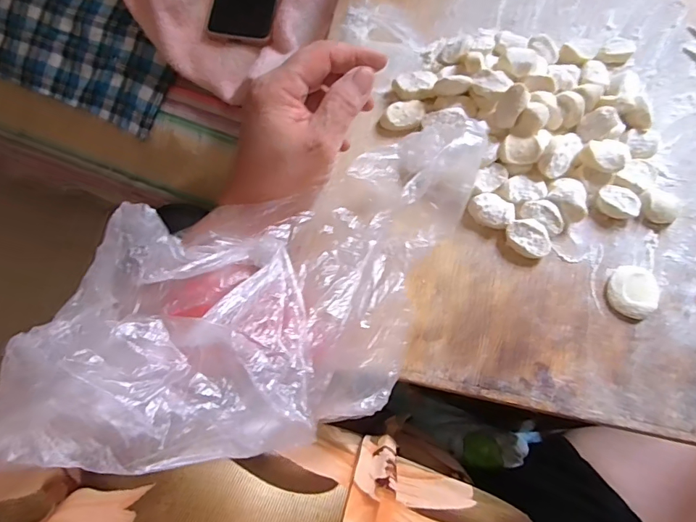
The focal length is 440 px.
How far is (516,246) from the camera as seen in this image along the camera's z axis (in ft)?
1.11

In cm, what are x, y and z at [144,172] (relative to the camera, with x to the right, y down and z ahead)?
(-24.0, -10.4, 52.0)

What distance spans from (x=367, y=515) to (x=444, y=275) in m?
0.17

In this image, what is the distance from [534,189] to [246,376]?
276 mm

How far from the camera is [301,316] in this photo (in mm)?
205

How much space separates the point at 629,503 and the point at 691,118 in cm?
35.4

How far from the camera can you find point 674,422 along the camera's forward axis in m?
0.30

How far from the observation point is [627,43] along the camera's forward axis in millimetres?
399

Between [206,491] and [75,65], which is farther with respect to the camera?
[75,65]

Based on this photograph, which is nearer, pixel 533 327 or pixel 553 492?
pixel 533 327

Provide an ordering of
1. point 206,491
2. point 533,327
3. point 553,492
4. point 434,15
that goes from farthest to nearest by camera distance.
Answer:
point 553,492 → point 434,15 → point 533,327 → point 206,491

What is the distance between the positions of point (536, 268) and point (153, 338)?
0.28 metres

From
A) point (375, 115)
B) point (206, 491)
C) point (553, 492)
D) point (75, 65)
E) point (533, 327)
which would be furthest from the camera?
point (75, 65)

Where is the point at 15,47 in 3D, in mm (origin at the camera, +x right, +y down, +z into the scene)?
(-396, -254, 525)

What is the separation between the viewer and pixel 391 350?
0.26 metres

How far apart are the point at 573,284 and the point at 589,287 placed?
0.041 feet

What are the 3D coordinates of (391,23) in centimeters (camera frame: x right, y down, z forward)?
(4.1, -22.5, 41.7)

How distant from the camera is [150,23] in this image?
1.585 feet

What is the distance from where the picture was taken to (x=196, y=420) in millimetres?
157

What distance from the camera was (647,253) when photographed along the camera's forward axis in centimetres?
34.0

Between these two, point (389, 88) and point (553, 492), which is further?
point (553, 492)

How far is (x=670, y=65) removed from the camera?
15.76 inches

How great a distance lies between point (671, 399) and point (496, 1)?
1.228 feet
